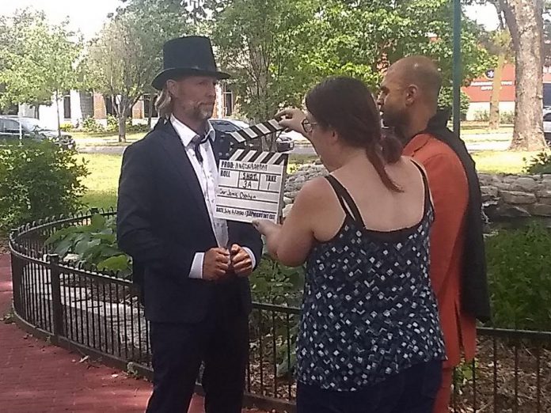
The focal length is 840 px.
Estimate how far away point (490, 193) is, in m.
9.758
